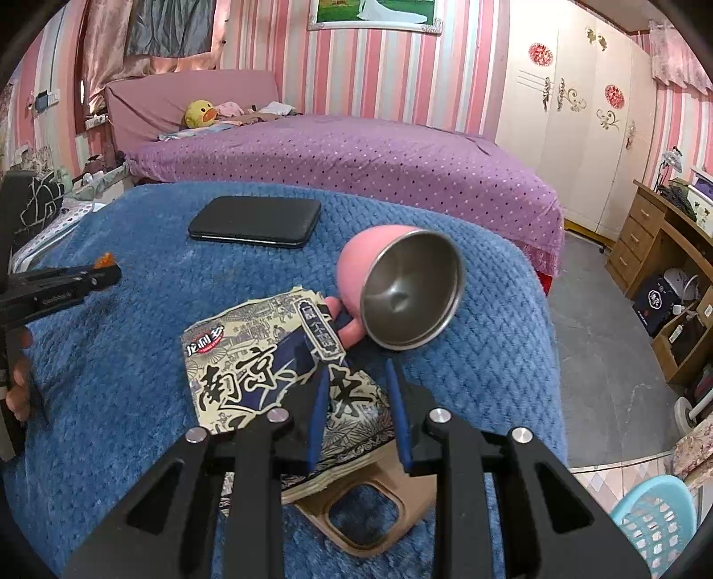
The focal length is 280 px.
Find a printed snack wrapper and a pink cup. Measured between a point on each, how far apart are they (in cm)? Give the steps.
Printed snack wrapper: pixel (268, 356), depth ~ 13.0 cm
Pink cup: pixel (400, 289), depth ~ 21.9 cm
Gap across the image ~ 8.6 cm
Depth gap = 21.9 - 13.0 = 8.9 cm
Straight-line distance = sqrt(gap across the image**2 + depth gap**2) = sqrt(8.6**2 + 8.9**2) = 12.4 cm
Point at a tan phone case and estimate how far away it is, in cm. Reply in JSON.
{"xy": [379, 516], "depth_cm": 9.9}
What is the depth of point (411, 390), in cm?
9.1
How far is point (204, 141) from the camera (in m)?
1.047
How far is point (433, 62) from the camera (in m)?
1.837
